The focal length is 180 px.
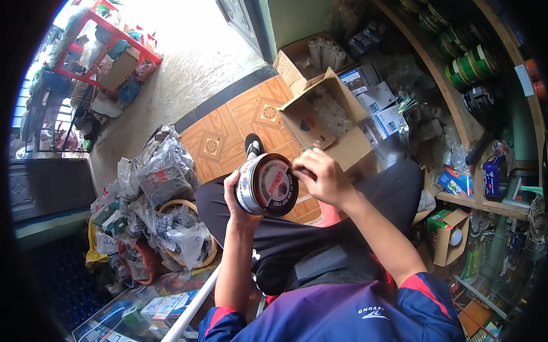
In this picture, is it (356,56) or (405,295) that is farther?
(356,56)

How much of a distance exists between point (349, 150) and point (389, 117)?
0.736 ft

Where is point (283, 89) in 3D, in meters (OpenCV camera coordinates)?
(0.053, -0.473, 0.959)

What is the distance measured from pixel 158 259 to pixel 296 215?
44.04 inches

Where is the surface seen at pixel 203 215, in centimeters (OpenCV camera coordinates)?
(-20.1, 12.5, 46.8)

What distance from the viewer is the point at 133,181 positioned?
815 mm

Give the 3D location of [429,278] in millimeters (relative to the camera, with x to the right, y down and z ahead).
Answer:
(281, 199, 186)

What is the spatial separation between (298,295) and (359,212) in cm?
20.2

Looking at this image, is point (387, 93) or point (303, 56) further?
point (303, 56)

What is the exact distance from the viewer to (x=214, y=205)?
456 millimetres

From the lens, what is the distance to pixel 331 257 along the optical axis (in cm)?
35.7

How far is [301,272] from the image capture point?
354 millimetres

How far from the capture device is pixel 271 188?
12.03 inches

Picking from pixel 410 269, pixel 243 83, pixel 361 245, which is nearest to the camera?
pixel 410 269

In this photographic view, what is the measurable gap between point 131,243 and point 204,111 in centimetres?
106.5

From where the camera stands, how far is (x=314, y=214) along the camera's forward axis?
3.017ft

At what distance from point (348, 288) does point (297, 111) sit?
646 millimetres

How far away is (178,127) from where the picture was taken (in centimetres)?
104.1

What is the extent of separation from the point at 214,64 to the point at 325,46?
0.77m

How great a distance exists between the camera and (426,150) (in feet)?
2.06

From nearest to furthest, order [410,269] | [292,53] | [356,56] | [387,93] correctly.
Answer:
[410,269], [387,93], [356,56], [292,53]

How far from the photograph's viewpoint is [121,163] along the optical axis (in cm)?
75.8

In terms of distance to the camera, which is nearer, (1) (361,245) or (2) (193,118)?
(1) (361,245)
